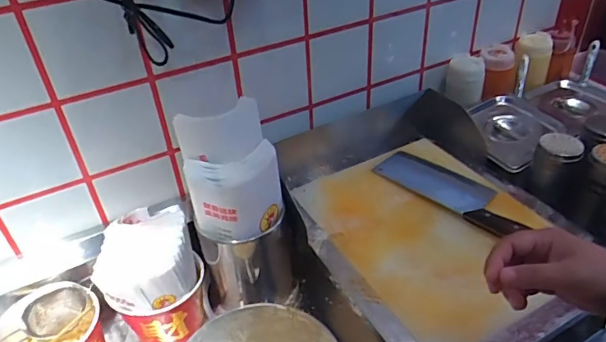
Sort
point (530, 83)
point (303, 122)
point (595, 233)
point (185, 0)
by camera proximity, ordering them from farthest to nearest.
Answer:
point (530, 83) > point (303, 122) > point (595, 233) > point (185, 0)

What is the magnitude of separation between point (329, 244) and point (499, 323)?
23.4 centimetres

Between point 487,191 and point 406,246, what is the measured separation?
6.48 inches

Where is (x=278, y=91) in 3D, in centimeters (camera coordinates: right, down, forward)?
(-3.9, -12.8, 76.9)

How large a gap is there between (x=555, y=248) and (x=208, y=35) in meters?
0.470

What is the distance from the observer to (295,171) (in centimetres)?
79.1

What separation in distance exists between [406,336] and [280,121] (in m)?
0.388

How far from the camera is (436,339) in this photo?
0.534 meters

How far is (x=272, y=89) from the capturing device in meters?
0.759

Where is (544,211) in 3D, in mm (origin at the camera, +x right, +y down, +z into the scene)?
(354, 59, 696)

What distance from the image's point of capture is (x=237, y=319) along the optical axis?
633 mm

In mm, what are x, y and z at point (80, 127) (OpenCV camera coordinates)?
(-358, -69, 770)

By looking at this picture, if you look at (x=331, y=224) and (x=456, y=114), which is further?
(x=456, y=114)

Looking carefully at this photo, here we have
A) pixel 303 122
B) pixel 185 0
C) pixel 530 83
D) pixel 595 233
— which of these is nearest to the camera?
pixel 185 0

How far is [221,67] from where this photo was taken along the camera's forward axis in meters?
0.667

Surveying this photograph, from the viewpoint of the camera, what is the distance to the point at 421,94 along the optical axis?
83.6 cm

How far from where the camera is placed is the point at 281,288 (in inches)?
30.05

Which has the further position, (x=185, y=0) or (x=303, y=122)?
(x=303, y=122)

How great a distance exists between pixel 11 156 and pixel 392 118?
0.572 m

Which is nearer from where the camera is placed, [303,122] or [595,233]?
[595,233]

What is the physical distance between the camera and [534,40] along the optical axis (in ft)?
3.039

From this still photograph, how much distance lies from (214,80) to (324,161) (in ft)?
0.780

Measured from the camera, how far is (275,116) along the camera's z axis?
77.0cm
